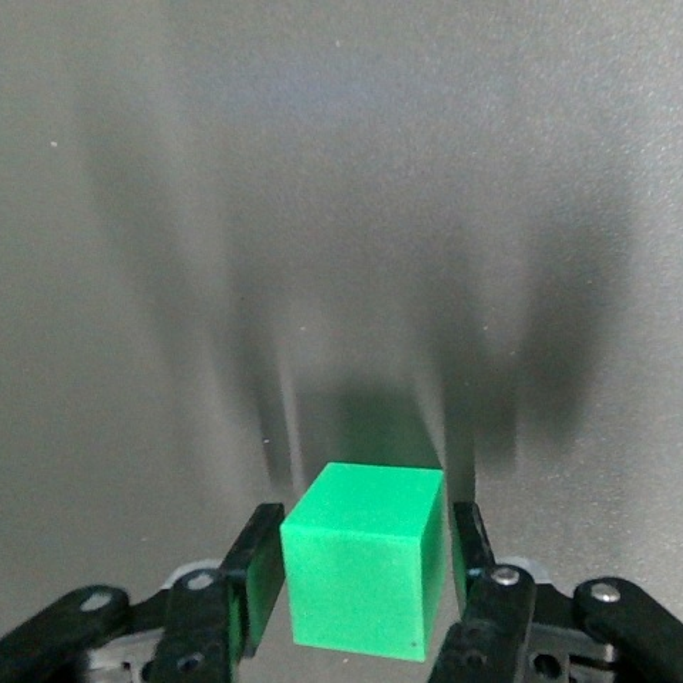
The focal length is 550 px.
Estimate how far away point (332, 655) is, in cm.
18.0
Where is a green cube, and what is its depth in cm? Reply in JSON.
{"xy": [364, 558], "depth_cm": 12.9}
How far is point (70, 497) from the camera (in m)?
0.19
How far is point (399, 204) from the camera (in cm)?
14.1
